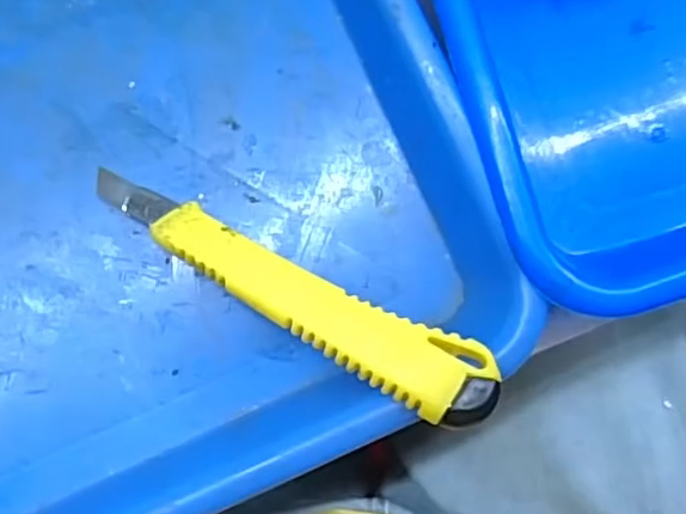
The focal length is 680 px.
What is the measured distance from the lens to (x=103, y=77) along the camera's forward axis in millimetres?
226

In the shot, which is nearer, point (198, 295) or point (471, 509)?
point (198, 295)

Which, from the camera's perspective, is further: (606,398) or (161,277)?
(606,398)

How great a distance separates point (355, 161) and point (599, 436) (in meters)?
0.17

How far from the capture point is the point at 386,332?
19.2 centimetres

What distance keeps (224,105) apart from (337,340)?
0.297ft

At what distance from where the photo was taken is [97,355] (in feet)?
0.71

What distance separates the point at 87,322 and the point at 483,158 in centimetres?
13.3

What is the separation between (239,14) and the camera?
9.17 inches

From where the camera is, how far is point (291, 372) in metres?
0.22

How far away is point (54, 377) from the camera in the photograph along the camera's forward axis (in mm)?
215

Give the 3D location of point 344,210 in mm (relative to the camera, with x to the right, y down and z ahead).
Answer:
(1, -15, 227)

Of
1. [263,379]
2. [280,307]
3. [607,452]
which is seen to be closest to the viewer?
[280,307]

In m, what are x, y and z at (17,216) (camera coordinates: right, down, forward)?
(-0.106, -0.013, 0.221)

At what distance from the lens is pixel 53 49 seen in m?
0.23

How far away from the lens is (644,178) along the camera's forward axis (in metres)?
0.23

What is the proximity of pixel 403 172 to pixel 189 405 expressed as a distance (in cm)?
10.3

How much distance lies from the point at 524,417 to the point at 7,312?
0.717ft

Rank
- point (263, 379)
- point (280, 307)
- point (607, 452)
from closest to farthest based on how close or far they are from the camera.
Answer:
point (280, 307) → point (263, 379) → point (607, 452)

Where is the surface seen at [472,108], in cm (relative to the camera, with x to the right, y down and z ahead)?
(3.8, -4.4, 20.2)

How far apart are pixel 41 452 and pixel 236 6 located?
0.16m

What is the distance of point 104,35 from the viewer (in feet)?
0.75

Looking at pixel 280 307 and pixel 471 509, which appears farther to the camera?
pixel 471 509
